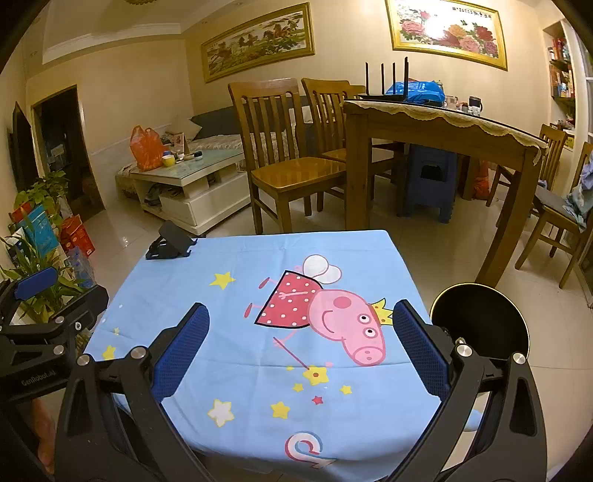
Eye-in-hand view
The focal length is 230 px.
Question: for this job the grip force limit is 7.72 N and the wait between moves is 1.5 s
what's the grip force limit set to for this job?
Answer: 7.72 N

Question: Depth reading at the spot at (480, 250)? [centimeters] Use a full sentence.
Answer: The range from the camera to the spot at (480, 250) is 112.5 centimeters.

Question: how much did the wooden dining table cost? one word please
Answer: unknown

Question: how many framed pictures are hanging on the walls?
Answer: there are two framed pictures on the walls.

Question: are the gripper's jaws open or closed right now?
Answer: the gripper is open.

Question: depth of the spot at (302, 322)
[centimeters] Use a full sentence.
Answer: The distance between the lens and the spot at (302, 322) is 33.7 centimeters.

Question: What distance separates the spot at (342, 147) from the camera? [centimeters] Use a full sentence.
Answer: Along the camera's viewing axis, the spot at (342, 147) is 150.3 centimeters out.

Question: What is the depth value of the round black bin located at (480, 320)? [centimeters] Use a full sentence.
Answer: The range from the camera to the round black bin located at (480, 320) is 38.3 centimeters.

